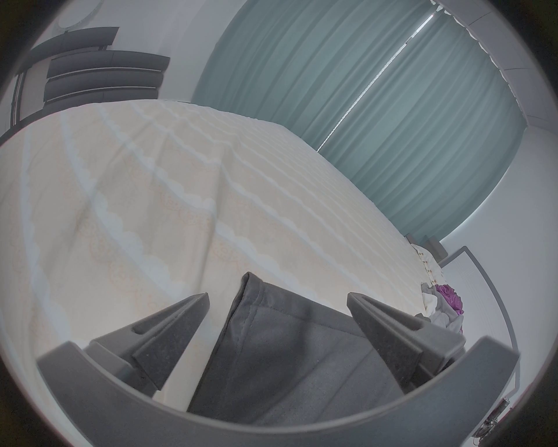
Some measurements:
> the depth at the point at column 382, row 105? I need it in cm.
89.2 centimeters
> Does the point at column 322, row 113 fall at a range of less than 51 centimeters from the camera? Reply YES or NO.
NO
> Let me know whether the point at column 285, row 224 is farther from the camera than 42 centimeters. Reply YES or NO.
NO
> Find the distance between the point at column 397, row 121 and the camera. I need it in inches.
35.8 inches
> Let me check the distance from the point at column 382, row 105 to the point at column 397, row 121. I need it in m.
0.186 meters
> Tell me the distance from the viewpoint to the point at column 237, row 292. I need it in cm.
11.2 centimeters
